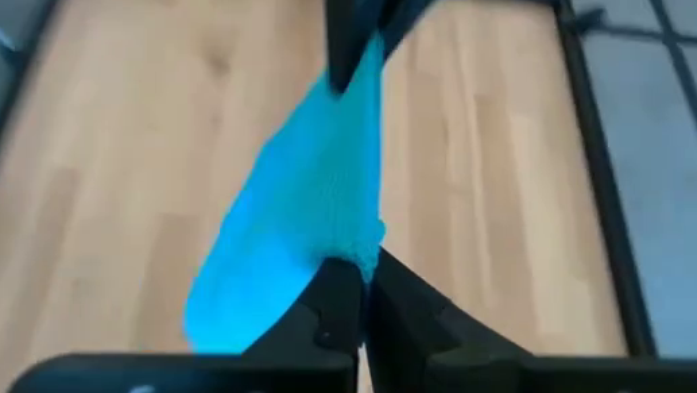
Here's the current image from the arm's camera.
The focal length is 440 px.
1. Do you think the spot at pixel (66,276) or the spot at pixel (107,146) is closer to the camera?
the spot at pixel (66,276)
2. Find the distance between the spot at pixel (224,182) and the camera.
around 497 mm
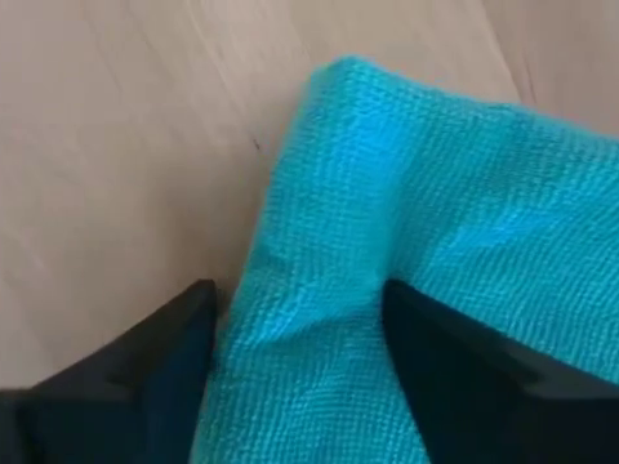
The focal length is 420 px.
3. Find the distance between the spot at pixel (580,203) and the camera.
around 110 mm
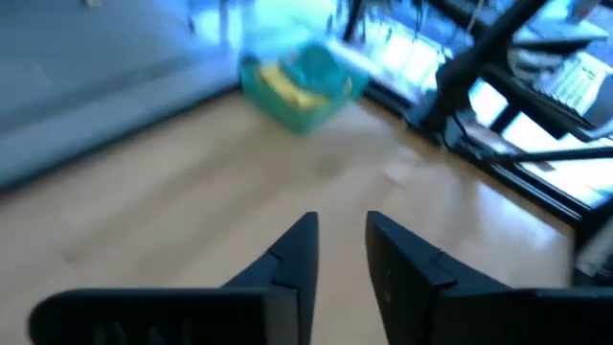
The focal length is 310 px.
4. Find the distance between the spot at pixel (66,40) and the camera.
around 1973 mm
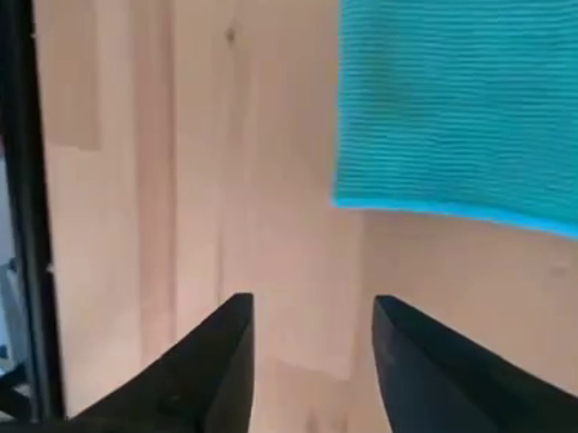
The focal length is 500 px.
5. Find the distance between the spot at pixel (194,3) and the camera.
around 214 mm
